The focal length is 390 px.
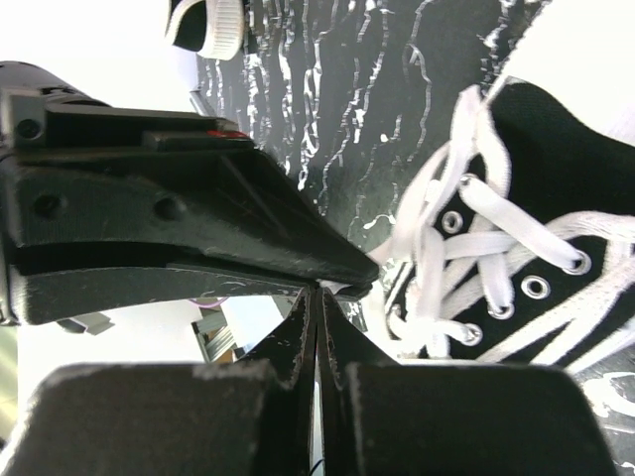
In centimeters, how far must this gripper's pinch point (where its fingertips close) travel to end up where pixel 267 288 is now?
1.9

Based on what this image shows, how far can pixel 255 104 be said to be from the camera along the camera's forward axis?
1.501ft

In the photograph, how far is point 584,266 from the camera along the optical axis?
0.403 ft

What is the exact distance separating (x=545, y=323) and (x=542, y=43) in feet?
0.308

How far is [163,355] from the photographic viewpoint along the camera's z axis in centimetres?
215.7

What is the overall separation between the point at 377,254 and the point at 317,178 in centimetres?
21.5

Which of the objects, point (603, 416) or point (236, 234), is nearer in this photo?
point (603, 416)

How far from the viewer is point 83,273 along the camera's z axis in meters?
0.127

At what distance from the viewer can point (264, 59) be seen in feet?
1.325

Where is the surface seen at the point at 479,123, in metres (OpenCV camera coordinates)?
(0.059, -0.044, 0.143)

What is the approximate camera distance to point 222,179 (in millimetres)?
154

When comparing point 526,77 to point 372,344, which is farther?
point 526,77

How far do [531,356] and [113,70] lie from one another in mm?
740

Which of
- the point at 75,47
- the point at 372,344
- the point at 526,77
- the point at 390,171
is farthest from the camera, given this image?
the point at 75,47

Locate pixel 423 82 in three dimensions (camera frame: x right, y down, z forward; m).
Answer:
(0.058, -0.091, 0.221)

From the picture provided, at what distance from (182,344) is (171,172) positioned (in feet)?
7.637

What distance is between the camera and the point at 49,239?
4.41 inches

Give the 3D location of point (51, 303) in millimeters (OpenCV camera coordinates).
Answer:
(-89, 20, 126)

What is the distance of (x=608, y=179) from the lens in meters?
0.115

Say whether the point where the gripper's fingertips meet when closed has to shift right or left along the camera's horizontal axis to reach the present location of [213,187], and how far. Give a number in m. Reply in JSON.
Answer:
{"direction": "left", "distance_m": 0.040}

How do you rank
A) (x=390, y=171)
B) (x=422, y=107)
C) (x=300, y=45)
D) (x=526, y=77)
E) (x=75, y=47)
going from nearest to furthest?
1. (x=526, y=77)
2. (x=422, y=107)
3. (x=390, y=171)
4. (x=300, y=45)
5. (x=75, y=47)

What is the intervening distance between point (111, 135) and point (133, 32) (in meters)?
0.611

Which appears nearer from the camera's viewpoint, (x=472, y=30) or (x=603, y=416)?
(x=603, y=416)

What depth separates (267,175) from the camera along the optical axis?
6.72 inches

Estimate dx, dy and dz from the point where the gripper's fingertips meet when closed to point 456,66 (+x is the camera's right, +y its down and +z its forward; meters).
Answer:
(0.071, -0.109, 0.049)

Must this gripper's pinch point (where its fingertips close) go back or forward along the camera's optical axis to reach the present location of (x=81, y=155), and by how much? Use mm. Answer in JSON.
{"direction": "back", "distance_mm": 38}

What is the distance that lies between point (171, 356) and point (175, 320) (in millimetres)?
205
